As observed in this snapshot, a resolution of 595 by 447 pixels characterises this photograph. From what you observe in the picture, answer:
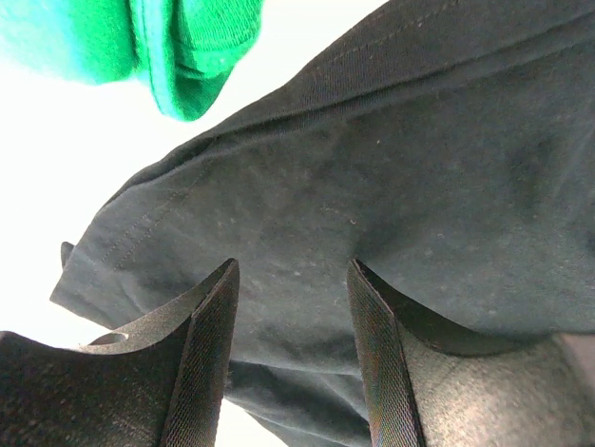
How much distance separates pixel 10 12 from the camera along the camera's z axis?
7.2 cm

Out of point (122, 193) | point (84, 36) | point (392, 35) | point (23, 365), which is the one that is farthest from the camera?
point (122, 193)

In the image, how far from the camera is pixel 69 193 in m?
0.173

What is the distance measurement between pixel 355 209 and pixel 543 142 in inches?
2.47

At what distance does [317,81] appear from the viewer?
0.115m

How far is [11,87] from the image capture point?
14.8 centimetres

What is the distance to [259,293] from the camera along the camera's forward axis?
17.7 centimetres

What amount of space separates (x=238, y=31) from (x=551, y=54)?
83 millimetres

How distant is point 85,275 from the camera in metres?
0.188

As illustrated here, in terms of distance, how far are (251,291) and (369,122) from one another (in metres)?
0.098

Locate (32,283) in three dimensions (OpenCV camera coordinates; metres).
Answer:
(-0.158, 0.036, 0.221)

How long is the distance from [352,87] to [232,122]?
0.042m

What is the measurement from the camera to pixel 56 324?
0.240 m

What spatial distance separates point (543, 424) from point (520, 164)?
97 mm

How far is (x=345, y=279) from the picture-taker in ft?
0.525

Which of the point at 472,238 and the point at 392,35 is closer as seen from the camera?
the point at 392,35

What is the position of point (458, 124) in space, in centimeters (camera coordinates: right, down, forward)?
(5.0, -3.1, 11.4)

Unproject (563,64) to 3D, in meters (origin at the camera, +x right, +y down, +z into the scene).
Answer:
(0.071, -0.043, 0.099)

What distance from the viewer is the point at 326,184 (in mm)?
137

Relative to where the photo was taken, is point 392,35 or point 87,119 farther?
point 87,119

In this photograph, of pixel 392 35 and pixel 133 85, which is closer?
pixel 392 35

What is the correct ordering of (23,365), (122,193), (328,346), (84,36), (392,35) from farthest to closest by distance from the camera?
(328,346) > (122,193) > (392,35) > (84,36) > (23,365)

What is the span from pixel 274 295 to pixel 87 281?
0.097 meters
